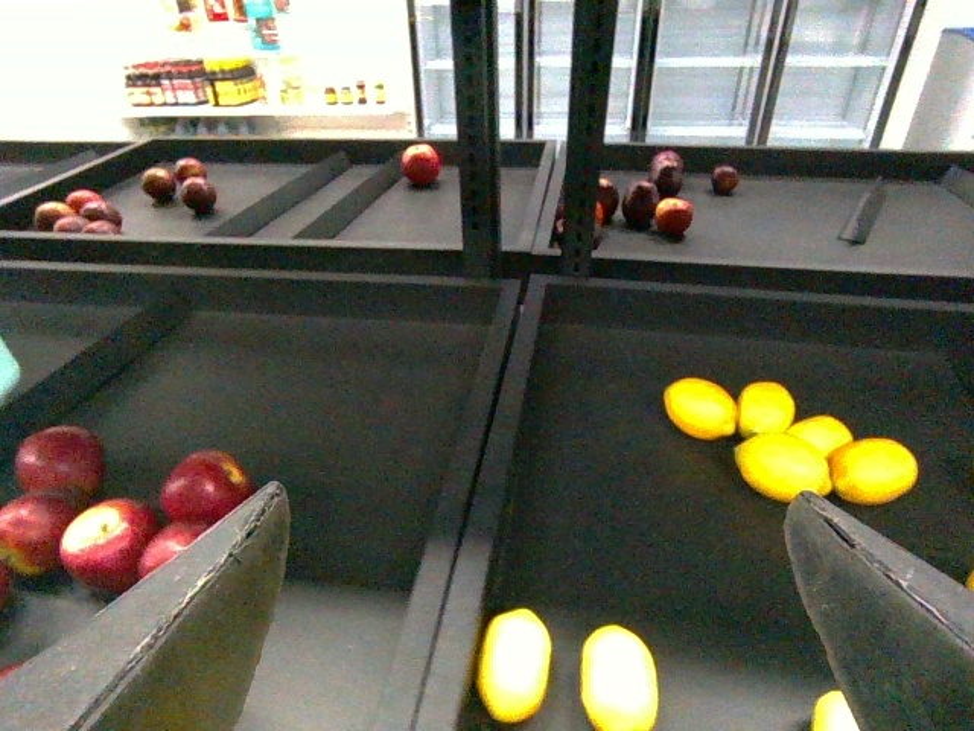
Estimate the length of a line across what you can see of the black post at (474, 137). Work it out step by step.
True size ≈ 5.3 cm
Opposite edges: (457, 138), (497, 137)
Size in the image = √((497 − 457)² + (138 − 137)²) = 40 px
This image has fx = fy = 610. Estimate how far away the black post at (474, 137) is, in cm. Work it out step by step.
Depth = focal length × true size / size in the image = 610 × 5.3 / 40 = 80.8 cm
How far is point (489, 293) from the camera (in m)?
0.905
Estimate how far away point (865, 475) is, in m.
0.597
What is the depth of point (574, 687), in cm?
46.9
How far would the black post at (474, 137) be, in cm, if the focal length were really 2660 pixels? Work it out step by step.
Depth = focal length × true size / size in the image = 2660 × 5.3 / 40 = 352.4 cm
